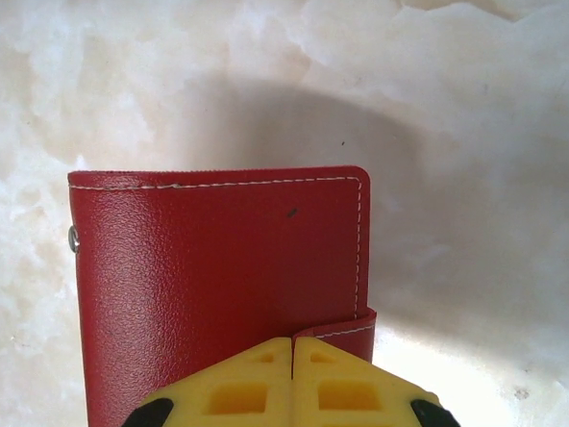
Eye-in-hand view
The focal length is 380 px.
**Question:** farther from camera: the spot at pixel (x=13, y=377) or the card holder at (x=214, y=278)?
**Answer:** spot at pixel (x=13, y=377)

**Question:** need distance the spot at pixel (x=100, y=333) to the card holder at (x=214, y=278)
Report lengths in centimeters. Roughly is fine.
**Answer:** 3

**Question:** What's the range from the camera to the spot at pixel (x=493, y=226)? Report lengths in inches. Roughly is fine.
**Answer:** 5

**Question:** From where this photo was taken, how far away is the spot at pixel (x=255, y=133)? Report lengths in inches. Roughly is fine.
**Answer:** 5

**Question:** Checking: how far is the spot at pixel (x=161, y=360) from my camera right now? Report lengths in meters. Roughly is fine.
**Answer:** 0.09

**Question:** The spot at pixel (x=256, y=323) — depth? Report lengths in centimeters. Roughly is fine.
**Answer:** 9

